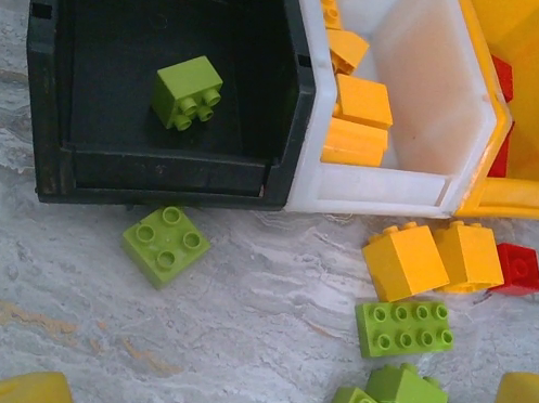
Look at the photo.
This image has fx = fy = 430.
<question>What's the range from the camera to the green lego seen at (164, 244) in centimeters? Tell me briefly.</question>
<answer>About 21.1 cm.</answer>
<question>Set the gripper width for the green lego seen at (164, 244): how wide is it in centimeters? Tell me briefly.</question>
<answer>3.4 cm</answer>
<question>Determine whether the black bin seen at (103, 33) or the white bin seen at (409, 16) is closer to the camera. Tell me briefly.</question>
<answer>Pretty sure it's the black bin.</answer>
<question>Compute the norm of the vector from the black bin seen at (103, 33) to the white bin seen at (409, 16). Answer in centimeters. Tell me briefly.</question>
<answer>Just about 21.1 cm.</answer>
